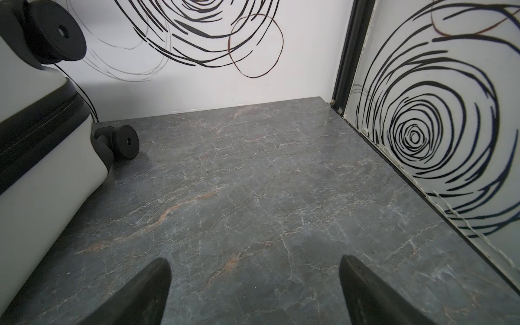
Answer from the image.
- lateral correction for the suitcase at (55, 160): 221 mm left.
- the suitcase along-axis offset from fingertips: 114 mm.
